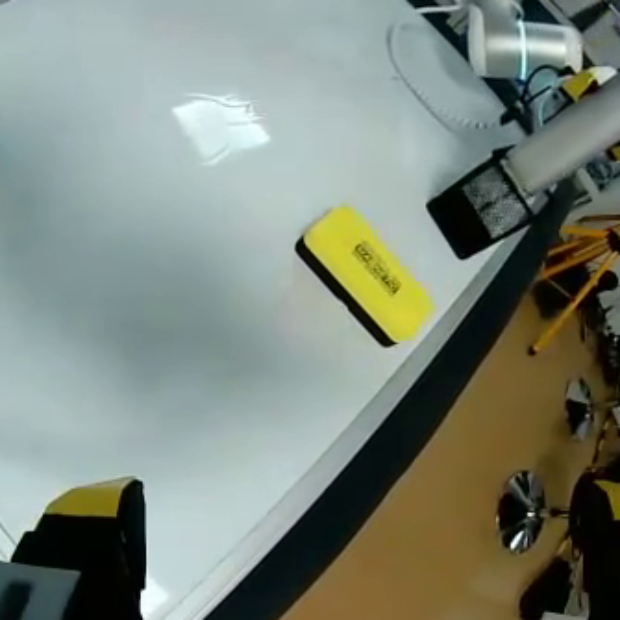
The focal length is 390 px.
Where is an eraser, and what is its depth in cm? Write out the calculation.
Location: (365, 276)
Edge pixels: (317, 220), (419, 332)
Size in pixels = √((419 − 317)² + (332 − 220)²) = 151 px
Physical size ≈ 11.2 cm
Distance from the camera = focal length × physical size / size in pixels = 390 × 11.2 / 151 = 28.9 cm
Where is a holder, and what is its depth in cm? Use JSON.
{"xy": [476, 208], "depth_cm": 35.9}
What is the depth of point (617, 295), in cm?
232.8
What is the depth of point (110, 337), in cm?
19.3
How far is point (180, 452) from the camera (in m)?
0.198
